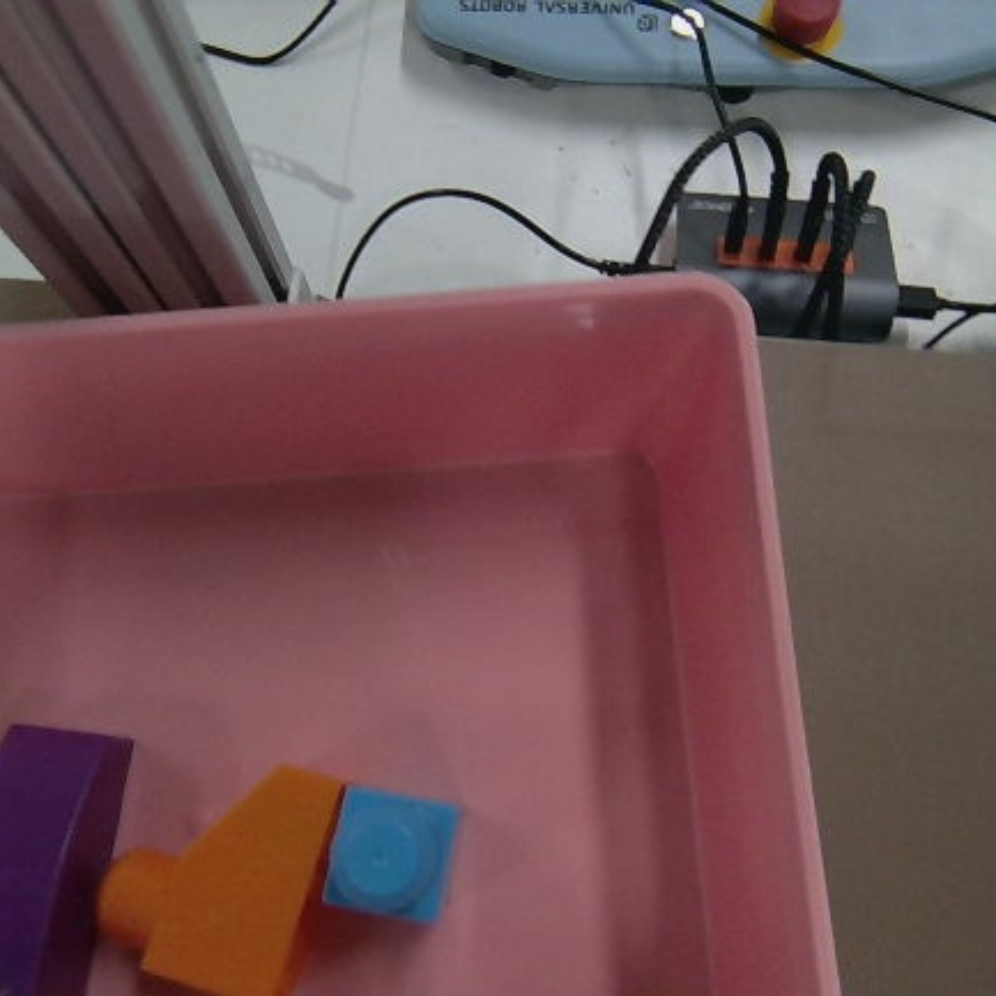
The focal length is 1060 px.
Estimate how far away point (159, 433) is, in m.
0.315
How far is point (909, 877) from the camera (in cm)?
31.9
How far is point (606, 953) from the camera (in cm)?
31.5
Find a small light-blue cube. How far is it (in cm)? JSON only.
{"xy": [394, 840], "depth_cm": 27.8}
